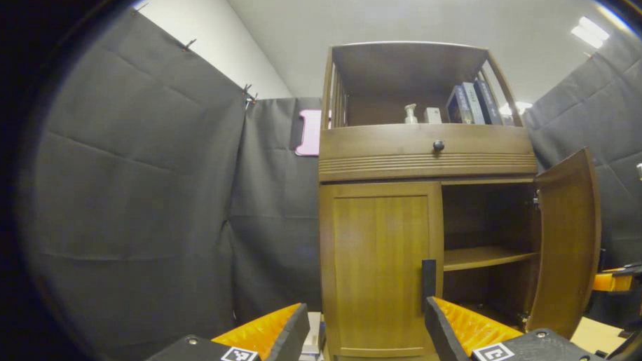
far object the surface at (390, 268) vs the surface at (206, 314): The surface at (206, 314).
the surface at (251, 179) camera range: 112.4 cm.
pixel of the shoe cabinet: (425, 149)
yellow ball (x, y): Not in view.
